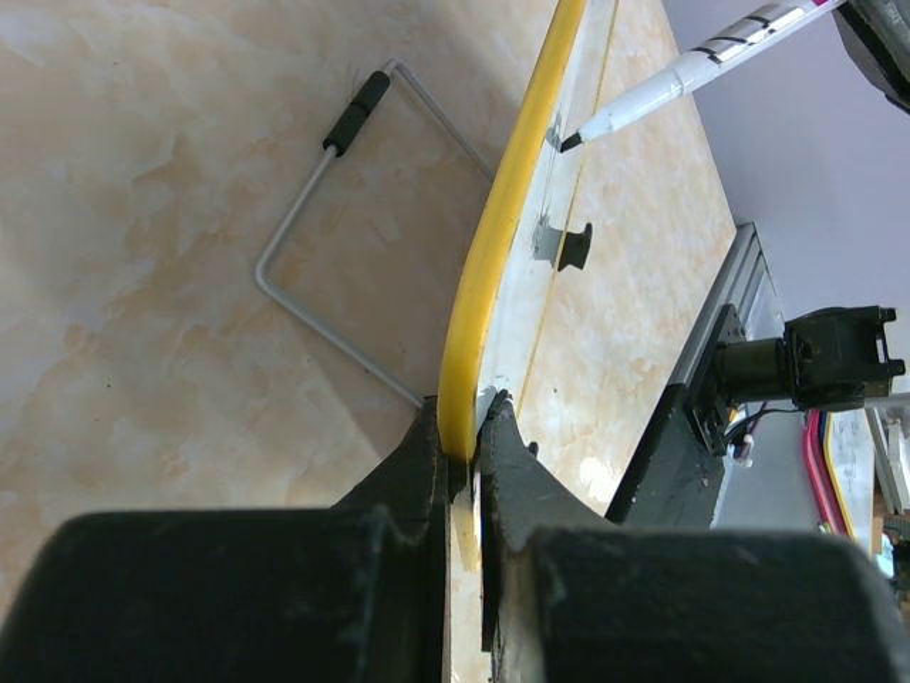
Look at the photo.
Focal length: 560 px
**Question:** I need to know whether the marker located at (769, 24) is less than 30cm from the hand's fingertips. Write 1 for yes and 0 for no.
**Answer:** 1

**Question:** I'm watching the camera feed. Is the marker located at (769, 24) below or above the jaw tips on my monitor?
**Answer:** above

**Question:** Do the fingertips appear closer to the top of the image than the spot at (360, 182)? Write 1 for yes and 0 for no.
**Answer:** 0

